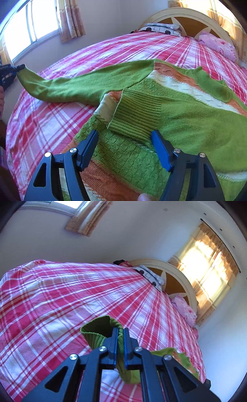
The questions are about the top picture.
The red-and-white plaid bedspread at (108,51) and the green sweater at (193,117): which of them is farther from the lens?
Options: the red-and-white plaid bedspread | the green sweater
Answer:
the red-and-white plaid bedspread
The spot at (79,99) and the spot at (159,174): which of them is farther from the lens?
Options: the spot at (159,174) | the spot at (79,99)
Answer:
the spot at (79,99)
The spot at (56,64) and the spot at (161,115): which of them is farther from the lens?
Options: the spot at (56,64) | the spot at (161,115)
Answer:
the spot at (56,64)
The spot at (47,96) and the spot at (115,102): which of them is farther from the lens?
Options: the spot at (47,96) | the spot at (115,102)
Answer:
the spot at (47,96)
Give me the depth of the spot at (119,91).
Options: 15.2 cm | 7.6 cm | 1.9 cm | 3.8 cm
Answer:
15.2 cm
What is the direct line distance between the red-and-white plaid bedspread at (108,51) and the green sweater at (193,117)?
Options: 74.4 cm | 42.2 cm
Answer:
42.2 cm
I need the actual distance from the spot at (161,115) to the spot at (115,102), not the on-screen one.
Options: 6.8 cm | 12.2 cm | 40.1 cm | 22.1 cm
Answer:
6.8 cm
